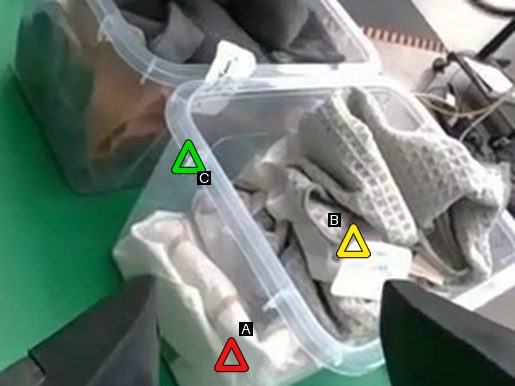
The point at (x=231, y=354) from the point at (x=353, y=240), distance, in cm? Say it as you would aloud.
seven centimetres
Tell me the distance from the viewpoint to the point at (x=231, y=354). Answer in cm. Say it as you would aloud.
twenty-eight centimetres
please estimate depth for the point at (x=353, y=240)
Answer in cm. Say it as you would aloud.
twenty-nine centimetres
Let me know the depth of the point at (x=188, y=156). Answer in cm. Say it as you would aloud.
twenty-seven centimetres
